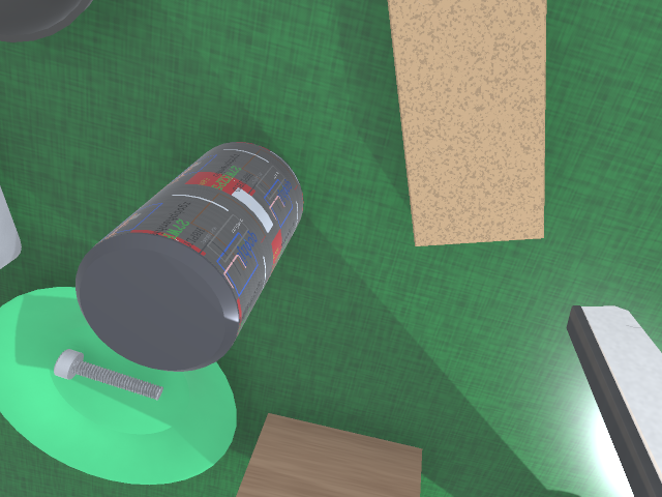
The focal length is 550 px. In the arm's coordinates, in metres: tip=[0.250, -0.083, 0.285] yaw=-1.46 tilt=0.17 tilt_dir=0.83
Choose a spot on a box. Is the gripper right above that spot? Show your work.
Box: pixel (472, 117)
Going straight down, the gripper lands at: (399, 59)
Gap right in the image ≈ 0.038 m
Gap up in the image ≈ -0.021 m
Image right, in the arm's axes = (cos(yaw), sin(yaw)) = (cos(-1.46), sin(-1.46)) = (0.111, -0.994)
Image up, in the arm's axes = (-sin(yaw), cos(yaw)) = (0.994, 0.111)
Move = gap right · image right + gap up · image up = 0.038 · (0.111, -0.994) + (-0.021) · (0.994, 0.111) = (-0.017, -0.040) m
Target = tip + move = (0.250, -0.083) + (-0.017, -0.040) = (0.233, -0.123) m
Length of the move = √((-0.017)² + (-0.040)²) = 0.043 m
Lined up (within 0.02 m)? 0.043 ≥ 0.02, so no
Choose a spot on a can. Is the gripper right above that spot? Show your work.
Can: pixel (191, 259)
Going straight down, the gripper lands at: (399, 59)
Gap right in the image ≈ -0.067 m
Gap up in the image ≈ -0.054 m
Image right, in the arm's axes = (cos(yaw), sin(yaw)) = (cos(-1.46), sin(-1.46)) = (0.111, -0.994)
Image up, in the arm's axes = (-sin(yaw), cos(yaw)) = (0.994, 0.111)
Move = gap right · image right + gap up · image up = -0.067 · (0.111, -0.994) + (-0.054) · (0.994, 0.111) = (-0.061, 0.061) m
Target = tip + move = (0.250, -0.083) + (-0.061, 0.061) = (0.189, -0.022) m
Length of the move = √((-0.061)² + 0.061²) = 0.086 m
Lined up (within 0.02 m)? 0.086 ≥ 0.02, so no
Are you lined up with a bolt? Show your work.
Bolt: pixel (78, 366)
Going straight down, the gripper lands at: (399, 59)
Gap right in the image ≈ -0.218 m
Gap up in the image ≈ -0.204 m
Image right, in the arm's axes = (cos(yaw), sin(yaw)) = (cos(-1.46), sin(-1.46)) = (0.111, -0.994)
Image up, in the arm's axes = (-sin(yaw), cos(yaw)) = (0.994, 0.111)
Move = gap right · image right + gap up · image up = -0.218 · (0.111, -0.994) + (-0.204) · (0.994, 0.111) = (-0.227, 0.194) m
Target = tip + move = (0.250, -0.083) + (-0.227, 0.194) = (0.023, 0.111) m
Length of the move = √((-0.227)² + 0.194²) = 0.299 m
Lined up (within 0.02 m)? 0.299 ≥ 0.02, so no
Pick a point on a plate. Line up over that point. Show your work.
Plate: pixel (95, 409)
Going straight down, the gripper lands at: (399, 59)
Gap right in the image ≈ -0.226 m
Gap up in the image ≈ -0.257 m
Image right, in the arm's axes = (cos(yaw), sin(yaw)) = (cos(-1.46), sin(-1.46)) = (0.111, -0.994)
Image up, in the arm's axes = (-sin(yaw), cos(yaw)) = (0.994, 0.111)
Move = gap right · image right + gap up · image up = -0.226 · (0.111, -0.994) + (-0.257) · (0.994, 0.111) = (-0.281, 0.196) m
Target = tip + move = (0.250, -0.083) + (-0.281, 0.196) = (-0.031, 0.113) m
Length of the move = √((-0.281)² + 0.196²) = 0.343 m
Lined up to begin with (within 0.02 m)? 0.343 ≥ 0.02, so no
